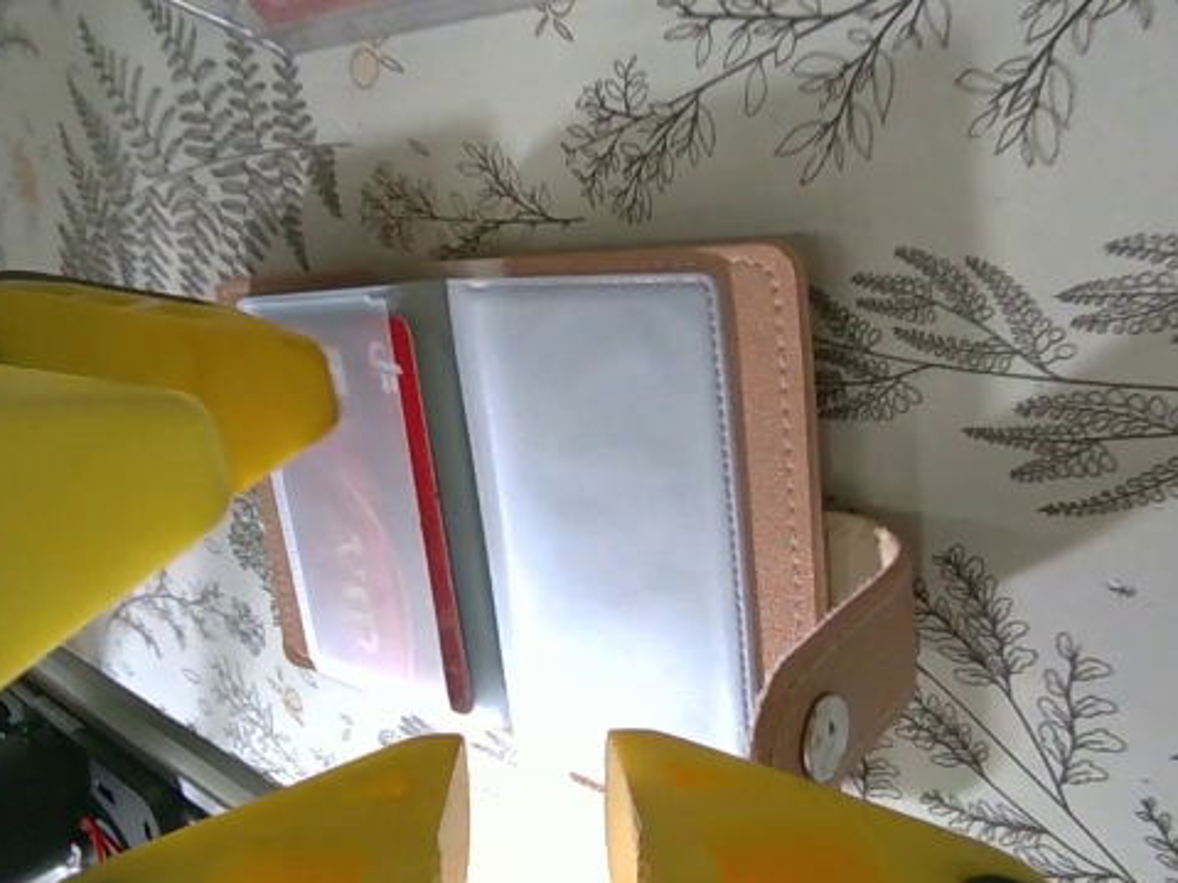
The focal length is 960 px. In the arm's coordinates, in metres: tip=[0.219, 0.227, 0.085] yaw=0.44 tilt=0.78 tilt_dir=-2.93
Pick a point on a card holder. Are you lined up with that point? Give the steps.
Card holder: at (652, 562)
Going straight down, the gripper lands at: (860, 551)
Gap right in the picture ≈ -0.032 m
Gap up in the picture ≈ -0.008 m
Picture right, in the arm's axes = (cos(yaw), sin(yaw)) = (cos(0.44), sin(0.44)) = (0.905, 0.426)
Picture up, in the arm's axes = (-sin(yaw), cos(yaw)) = (-0.426, 0.905)
Move = gap right × picture right + gap up × picture up = -0.032 × (0.905, 0.426) + (-0.008) × (-0.426, 0.905) = (-0.026, -0.021) m
New position = tip + move = (0.219, 0.227) + (-0.026, -0.021) = (0.193, 0.206) m
Distance to move = √((-0.026)² + (-0.021)²) = 0.033 m
Lined up (within 0.02 m)? 0.033 ≥ 0.02, so no
